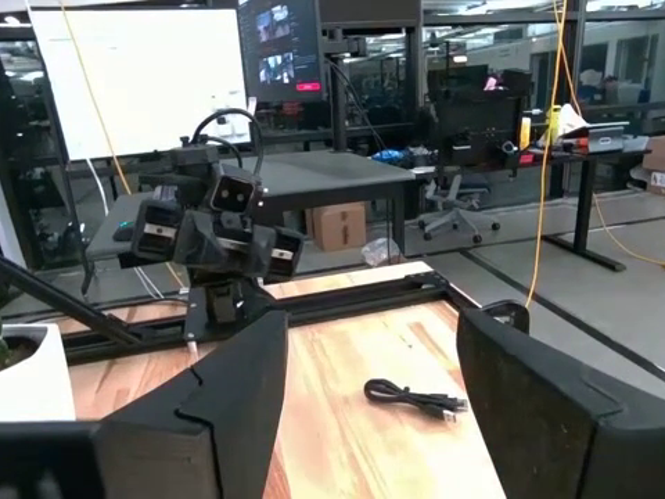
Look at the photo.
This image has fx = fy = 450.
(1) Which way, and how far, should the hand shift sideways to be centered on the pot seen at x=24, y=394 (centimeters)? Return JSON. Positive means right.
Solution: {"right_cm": -28}
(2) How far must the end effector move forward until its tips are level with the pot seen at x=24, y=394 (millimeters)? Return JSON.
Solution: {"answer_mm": 224}
